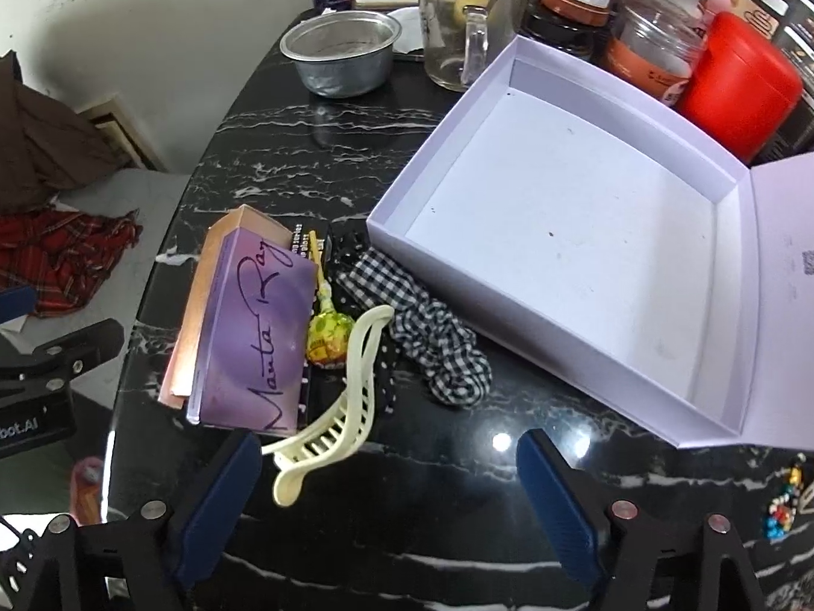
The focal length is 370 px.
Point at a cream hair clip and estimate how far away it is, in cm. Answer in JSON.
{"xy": [331, 430], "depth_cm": 16.1}
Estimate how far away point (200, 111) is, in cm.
55.1
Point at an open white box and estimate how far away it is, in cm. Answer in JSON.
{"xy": [566, 218], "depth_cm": 21.8}
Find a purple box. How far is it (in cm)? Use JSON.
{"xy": [258, 332], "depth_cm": 15.8}
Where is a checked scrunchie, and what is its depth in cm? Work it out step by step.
Position in the image: (432, 339)
Edges: (362, 255), (482, 399)
Span in pixels = sqrt((482 - 362)^2 + (399 - 255)^2) = 187 px
True span ≈ 8.9 cm
Depth = focal length * true span / span in pixels = 370 * 8.9 / 187 = 17.6 cm
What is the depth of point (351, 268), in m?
0.186
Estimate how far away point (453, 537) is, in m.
0.171
